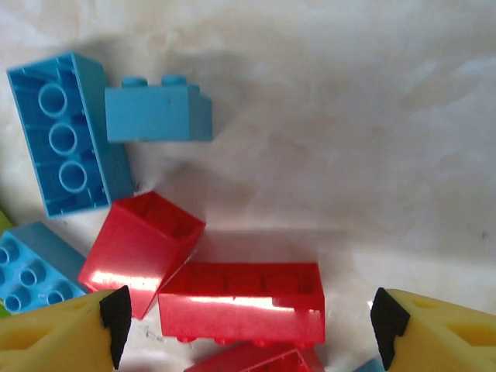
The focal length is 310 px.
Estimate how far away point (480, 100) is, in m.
0.121
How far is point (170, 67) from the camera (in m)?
0.137
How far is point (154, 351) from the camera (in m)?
0.159
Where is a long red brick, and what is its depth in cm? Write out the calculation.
Position in the image: (242, 302)
Opposite edges: (159, 304), (325, 305)
Apparent size = sqrt((325 - 159)^2 + (305 - 304)^2) = 166 px
Real size ≈ 6.5 cm
Depth = focal length * real size / apparent size = 310 * 6.5 / 166 = 12.1 cm
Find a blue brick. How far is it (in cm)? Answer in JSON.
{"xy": [66, 132], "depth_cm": 12.8}
